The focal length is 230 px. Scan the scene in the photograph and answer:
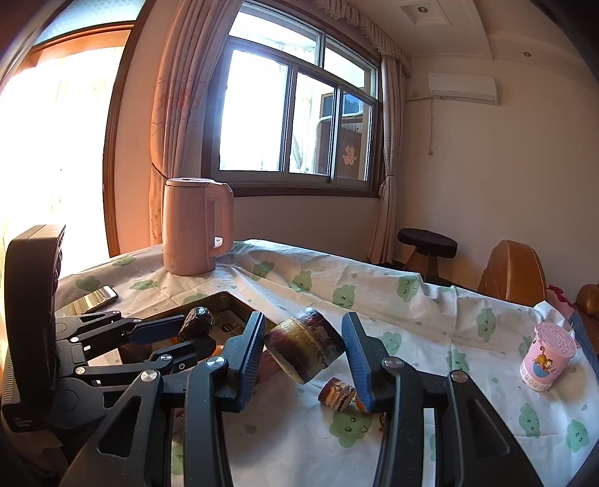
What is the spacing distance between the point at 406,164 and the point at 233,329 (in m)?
2.588

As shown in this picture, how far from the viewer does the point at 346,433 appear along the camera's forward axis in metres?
0.182

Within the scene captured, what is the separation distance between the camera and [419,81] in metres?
1.797

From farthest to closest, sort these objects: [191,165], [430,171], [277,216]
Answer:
[430,171] > [277,216] > [191,165]

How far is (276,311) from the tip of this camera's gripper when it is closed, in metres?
0.261

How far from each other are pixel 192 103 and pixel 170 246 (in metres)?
0.830

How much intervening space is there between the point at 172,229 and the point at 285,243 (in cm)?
120.8

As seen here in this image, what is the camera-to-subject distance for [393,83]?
5.706 ft

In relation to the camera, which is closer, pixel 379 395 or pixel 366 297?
pixel 379 395

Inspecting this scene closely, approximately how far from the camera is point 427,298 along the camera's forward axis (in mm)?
368

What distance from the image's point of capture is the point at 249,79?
1.137 metres

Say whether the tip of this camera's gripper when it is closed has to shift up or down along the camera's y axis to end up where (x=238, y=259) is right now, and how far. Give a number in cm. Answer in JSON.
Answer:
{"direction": "up", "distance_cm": 3.4}

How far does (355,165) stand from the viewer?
6.967ft

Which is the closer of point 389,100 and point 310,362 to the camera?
point 310,362

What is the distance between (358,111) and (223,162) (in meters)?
1.512

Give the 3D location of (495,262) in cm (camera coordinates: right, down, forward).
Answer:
(141.5, 2.8, 123.7)

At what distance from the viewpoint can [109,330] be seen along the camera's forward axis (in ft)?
0.410

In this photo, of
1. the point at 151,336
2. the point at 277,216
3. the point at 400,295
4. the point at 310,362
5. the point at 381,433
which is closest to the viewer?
the point at 310,362

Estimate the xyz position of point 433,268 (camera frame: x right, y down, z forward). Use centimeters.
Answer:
(124.0, 9.7, 191.6)

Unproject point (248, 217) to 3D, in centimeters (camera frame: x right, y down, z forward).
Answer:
(-33.5, -25.4, 138.4)

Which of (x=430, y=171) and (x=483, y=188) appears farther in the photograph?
(x=430, y=171)

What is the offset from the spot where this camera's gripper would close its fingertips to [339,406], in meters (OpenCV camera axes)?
(0.037, 0.115, 0.069)

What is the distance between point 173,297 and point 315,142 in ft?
5.555

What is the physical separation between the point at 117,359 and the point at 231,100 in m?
1.441

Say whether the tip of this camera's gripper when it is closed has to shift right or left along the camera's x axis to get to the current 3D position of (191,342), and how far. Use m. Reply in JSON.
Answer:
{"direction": "left", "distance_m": 0.080}

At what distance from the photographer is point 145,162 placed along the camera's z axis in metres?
0.853

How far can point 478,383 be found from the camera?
0.725 feet
